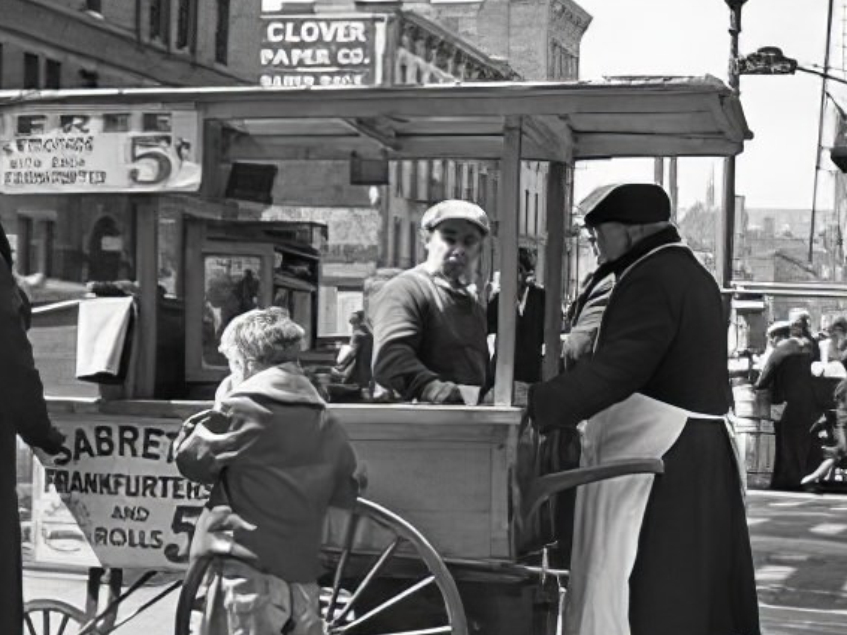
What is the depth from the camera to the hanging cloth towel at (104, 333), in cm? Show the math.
Edge pixels: (106, 296), (102, 383)
Actual size across the view ≈ 30.7 cm
Apparent size = √((106 − 102)² + (383 − 296)²) = 87 px
Focal length ≈ 2330 px
Distance from the camera = focal length × actual size / apparent size = 2330 × 30.7 / 87 = 822.2 cm
